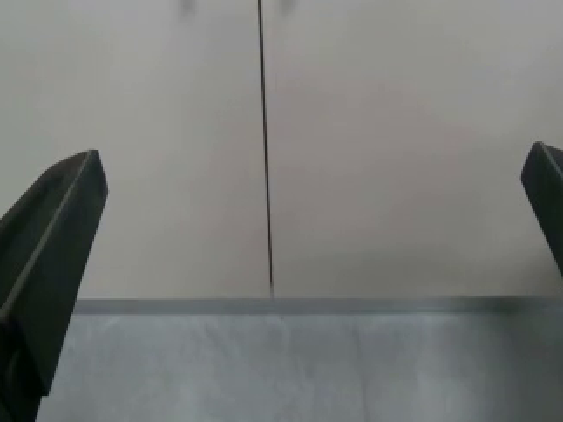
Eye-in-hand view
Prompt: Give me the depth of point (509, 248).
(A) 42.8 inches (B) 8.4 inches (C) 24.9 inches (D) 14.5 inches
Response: C

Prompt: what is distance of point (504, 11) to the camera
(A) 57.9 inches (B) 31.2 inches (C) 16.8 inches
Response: C

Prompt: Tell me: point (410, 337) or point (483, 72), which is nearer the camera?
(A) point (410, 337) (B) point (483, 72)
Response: B

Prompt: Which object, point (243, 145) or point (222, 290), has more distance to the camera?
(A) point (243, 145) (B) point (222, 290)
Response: B

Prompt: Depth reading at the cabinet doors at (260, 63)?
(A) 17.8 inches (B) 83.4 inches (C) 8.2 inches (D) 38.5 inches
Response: A

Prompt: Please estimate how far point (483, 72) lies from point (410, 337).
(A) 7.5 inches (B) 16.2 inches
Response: B

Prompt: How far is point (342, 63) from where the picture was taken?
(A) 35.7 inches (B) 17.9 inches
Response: B

